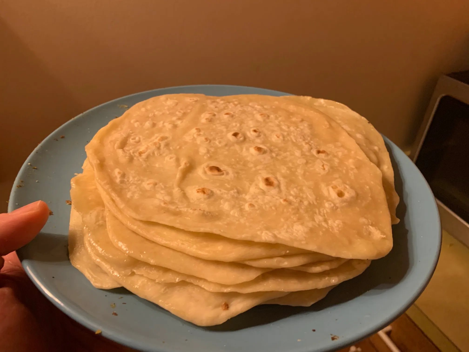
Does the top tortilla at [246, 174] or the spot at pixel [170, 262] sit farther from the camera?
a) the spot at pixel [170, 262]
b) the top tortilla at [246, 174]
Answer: b
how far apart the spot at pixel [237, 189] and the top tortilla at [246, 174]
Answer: 1.6 cm
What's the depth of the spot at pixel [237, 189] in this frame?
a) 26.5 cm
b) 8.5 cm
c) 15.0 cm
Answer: a
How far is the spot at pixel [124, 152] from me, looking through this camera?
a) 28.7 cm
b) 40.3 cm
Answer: a
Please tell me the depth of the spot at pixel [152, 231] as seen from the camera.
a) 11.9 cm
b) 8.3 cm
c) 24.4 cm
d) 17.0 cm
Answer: c
